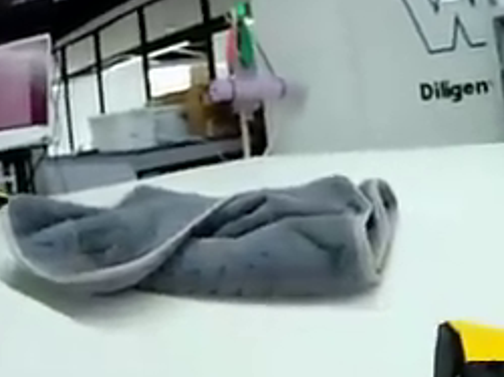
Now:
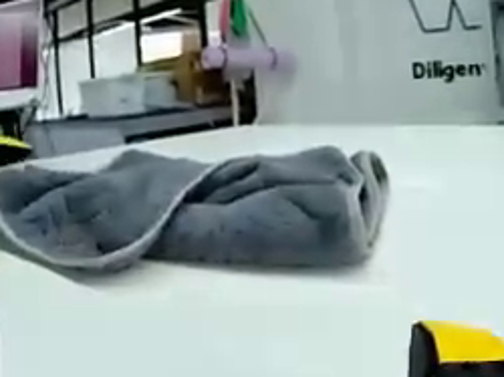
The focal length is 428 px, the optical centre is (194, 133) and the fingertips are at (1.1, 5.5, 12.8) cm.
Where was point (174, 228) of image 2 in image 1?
[183, 263]
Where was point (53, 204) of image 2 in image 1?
[65, 234]
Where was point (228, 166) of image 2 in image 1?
[236, 200]
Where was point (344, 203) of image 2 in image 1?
[352, 232]
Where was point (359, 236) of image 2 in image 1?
[367, 264]
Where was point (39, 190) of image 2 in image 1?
[53, 219]
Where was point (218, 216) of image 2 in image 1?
[228, 251]
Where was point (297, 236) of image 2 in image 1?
[306, 267]
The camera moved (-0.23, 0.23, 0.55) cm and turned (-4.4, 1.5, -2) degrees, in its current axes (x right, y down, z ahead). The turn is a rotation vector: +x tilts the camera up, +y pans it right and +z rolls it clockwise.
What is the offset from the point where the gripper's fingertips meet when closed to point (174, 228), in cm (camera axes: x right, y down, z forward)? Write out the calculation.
In image 1: (183, 263)
Lens distortion: small
Corrected for the turn = (183, 263) rotated by (4.4, -1.5, 2) degrees = (168, 227)
Shift in x = 168 − 174 = -6 px, too small to triangulate
Estimated depth ≈ 27.7 cm
Right of the camera ≈ -1.3 cm
Down from the camera ≈ 6.3 cm
From the fingertips = (right, down, depth) − fingertips = (-1.3, 6.3, 27.7) − (1.1, 5.5, 12.8) = (-2.4, 0.8, 14.9) cm
Would the fingertips close on that exact spot? no
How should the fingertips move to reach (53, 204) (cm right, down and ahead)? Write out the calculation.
In image 1: (65, 234)
Lens distortion: small
Corrected for the turn = (65, 234) rotated by (4.4, -1.5, 2) degrees = (52, 196)
Shift in y = 196 − 204 = -8 px, too small to triangulate
Estimated depth ≈ 31.5 cm
Right of the camera ≈ -10.9 cm
Down from the camera ≈ 5.5 cm
From the fingertips = (right, down, depth) − fingertips = (-10.9, 5.5, 31.5) − (1.1, 5.5, 12.8) = (-12.0, 0.0, 18.7) cm
Would the fingertips close on that exact spot? no
